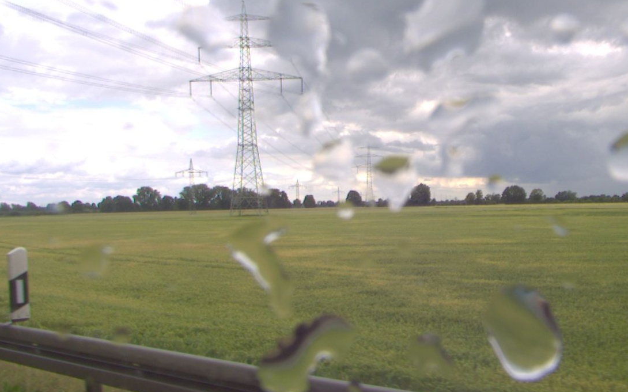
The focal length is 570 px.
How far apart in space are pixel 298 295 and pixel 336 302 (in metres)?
2.10

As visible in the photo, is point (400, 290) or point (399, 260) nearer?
point (400, 290)

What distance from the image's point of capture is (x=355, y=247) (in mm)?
39482

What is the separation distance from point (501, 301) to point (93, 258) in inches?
1082

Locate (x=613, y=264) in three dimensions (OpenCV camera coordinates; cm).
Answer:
(1442, 314, 2535)

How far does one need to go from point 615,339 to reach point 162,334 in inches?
385

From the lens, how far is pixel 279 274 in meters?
24.2

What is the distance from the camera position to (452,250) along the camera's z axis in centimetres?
3465

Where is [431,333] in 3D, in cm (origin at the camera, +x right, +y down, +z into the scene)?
(264, 297, 1236)

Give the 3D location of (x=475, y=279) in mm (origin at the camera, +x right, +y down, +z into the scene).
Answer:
(6320, 3148, 21489)

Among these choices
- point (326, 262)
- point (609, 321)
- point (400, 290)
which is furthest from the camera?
point (326, 262)

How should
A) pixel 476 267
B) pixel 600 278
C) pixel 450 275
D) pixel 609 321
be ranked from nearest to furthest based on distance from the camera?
pixel 609 321 < pixel 600 278 < pixel 450 275 < pixel 476 267

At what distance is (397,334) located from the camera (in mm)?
12338

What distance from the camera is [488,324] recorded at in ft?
42.3

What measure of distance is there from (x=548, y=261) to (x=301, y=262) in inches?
503

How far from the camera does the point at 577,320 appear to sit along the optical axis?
502 inches

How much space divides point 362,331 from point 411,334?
1.18 meters

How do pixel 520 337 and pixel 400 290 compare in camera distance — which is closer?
pixel 520 337

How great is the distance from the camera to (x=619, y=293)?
17.1 metres

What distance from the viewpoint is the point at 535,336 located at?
11.8 meters

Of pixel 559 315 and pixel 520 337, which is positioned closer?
pixel 520 337

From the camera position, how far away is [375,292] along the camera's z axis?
18.3 metres

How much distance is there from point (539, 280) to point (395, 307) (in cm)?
789
